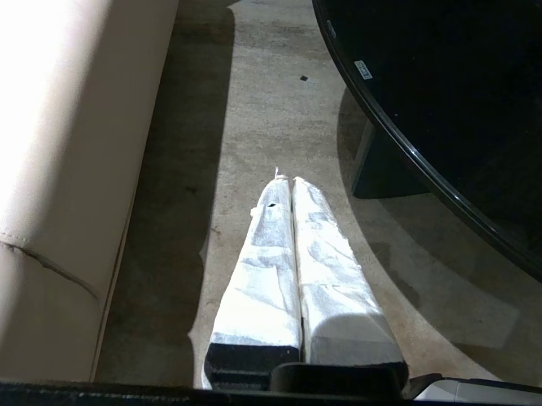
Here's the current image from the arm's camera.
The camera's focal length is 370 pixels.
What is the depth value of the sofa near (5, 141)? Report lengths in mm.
310 mm
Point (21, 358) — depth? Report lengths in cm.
28 cm
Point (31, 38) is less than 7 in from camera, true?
no
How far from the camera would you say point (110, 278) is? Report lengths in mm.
504 mm
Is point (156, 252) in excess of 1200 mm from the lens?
no
